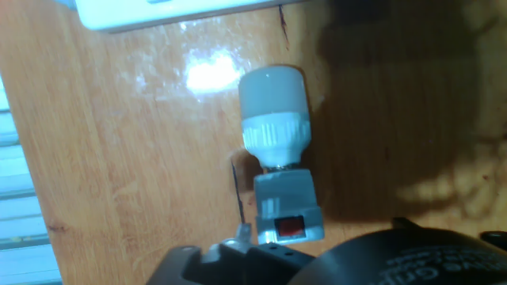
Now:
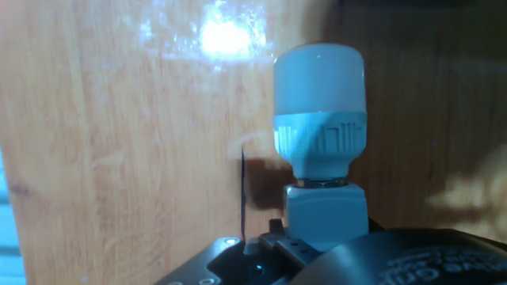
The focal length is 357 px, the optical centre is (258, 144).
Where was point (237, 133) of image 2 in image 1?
[225, 149]
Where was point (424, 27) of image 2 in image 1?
[354, 40]
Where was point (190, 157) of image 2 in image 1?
[191, 175]
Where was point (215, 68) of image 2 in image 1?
[199, 101]
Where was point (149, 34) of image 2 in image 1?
[143, 83]
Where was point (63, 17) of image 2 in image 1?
[76, 82]
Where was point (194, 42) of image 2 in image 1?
[179, 83]
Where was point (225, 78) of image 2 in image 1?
[208, 107]
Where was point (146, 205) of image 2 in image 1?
[162, 223]
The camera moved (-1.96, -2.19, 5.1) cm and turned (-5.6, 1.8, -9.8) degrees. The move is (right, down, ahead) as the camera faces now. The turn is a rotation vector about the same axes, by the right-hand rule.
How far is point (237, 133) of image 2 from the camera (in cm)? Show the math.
In image 1: (225, 149)
Lens distortion: small
Corrected for the turn = (225, 149) rotated by (5.6, -1.8, 9.8) degrees = (216, 107)
Shift in y = 107 − 133 = -26 px
Pixels from centre = 107 − 144 = -37 px
Depth = (focal length × move down − pixels from centre × move ahead) / shift = (357 × (-2.19) − (-37) × 5.1) / (-26) = (-781.83 − (-188.7)) / (-26) = -593.13 / (-26) = 22.8 cm
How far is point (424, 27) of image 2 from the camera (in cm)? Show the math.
In image 1: (354, 40)
Lens distortion: small
Corrected for the turn = (354, 40) rotated by (5.6, -1.8, 9.8) degrees = (365, 20)
Shift in x = 365 − 424 = -59 px
Pixels from centre = 365 − 258 = 107 px
Depth = (focal length × move right − pixels from centre × move ahead) / shift = (357 × (-1.96) − 107 × 5.1) / (-59) = (-699.72 − 545.7) / (-59) = -1245.42 / (-59) = 21.1 cm
